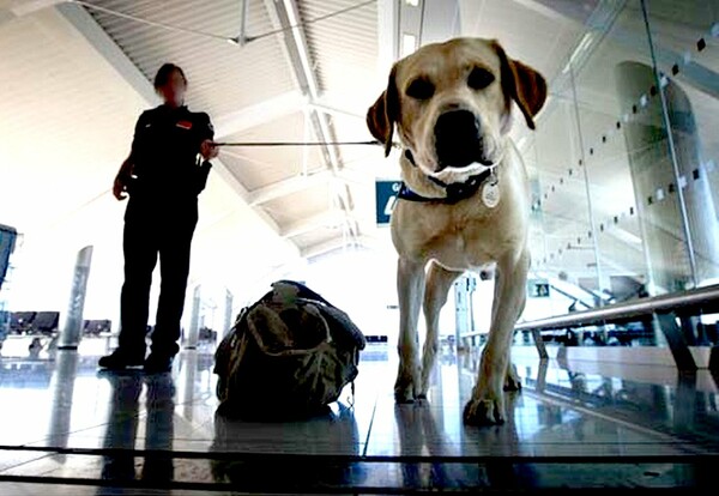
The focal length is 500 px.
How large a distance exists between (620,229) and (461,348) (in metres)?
5.74

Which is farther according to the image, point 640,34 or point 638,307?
point 640,34

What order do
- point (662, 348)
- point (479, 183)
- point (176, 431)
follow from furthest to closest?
1. point (662, 348)
2. point (479, 183)
3. point (176, 431)

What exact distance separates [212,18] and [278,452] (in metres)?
8.43

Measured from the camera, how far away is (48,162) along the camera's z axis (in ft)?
31.7

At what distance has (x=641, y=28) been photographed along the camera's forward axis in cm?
350

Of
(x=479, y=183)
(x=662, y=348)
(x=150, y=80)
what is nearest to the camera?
(x=479, y=183)

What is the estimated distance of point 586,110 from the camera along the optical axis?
4.57 m

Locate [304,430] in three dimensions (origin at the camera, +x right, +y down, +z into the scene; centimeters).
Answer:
(-12, 41, 112)

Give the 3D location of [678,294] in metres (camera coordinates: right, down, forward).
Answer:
(1.45, 0.21, 2.27)

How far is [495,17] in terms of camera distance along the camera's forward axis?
6.28 m

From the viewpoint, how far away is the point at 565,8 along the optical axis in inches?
197

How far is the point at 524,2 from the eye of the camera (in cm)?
544

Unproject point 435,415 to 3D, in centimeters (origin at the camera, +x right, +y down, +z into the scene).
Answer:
(20, 45, 134)

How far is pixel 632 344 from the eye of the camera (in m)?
3.67

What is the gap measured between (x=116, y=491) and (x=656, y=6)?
394cm

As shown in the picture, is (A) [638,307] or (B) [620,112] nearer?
(A) [638,307]

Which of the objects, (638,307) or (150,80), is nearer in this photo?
(638,307)

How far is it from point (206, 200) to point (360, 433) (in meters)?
14.1

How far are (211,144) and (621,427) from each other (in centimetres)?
264

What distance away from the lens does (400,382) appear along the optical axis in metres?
1.67

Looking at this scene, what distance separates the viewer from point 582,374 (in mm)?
2850

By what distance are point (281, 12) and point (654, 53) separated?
253 inches
